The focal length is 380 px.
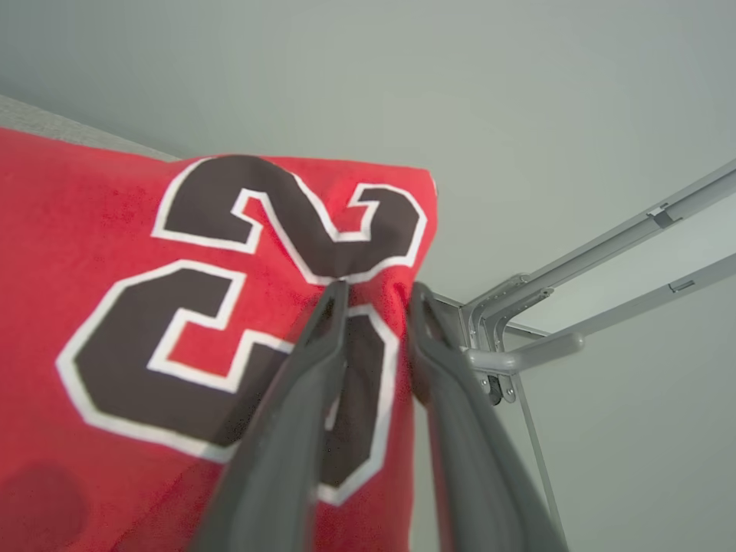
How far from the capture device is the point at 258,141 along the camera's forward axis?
0.533 m

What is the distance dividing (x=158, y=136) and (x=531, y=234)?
0.687m

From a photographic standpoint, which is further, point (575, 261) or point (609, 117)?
point (575, 261)

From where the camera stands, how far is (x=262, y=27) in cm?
41.0

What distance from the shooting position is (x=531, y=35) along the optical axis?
438 millimetres

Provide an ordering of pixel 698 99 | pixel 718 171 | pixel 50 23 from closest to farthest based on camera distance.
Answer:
pixel 50 23, pixel 698 99, pixel 718 171

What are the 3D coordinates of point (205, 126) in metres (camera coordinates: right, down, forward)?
(-0.218, -0.202, 0.506)

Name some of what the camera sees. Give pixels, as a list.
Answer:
- garment (122, 307)

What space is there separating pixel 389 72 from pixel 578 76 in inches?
10.09

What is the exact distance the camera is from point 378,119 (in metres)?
0.520

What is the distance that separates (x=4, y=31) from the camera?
387mm

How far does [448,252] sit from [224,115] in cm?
49.8

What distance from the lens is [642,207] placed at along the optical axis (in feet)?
2.318

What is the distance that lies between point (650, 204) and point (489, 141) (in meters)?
0.381

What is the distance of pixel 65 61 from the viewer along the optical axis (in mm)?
420

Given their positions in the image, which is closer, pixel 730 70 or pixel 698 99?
pixel 730 70

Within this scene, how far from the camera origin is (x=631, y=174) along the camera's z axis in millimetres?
641

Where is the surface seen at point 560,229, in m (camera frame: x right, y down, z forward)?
(0.401, -0.098, 0.767)
